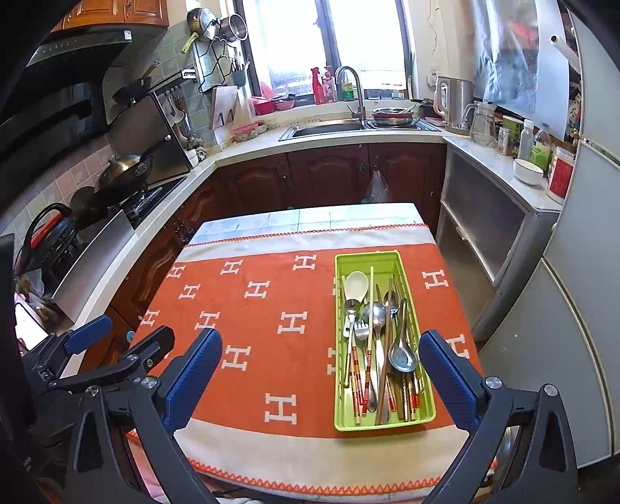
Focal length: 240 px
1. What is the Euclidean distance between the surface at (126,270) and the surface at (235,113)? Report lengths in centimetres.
114.2 centimeters
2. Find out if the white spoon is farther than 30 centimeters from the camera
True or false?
true
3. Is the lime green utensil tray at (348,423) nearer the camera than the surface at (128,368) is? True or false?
false
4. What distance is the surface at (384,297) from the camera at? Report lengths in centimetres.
41.5 centimeters
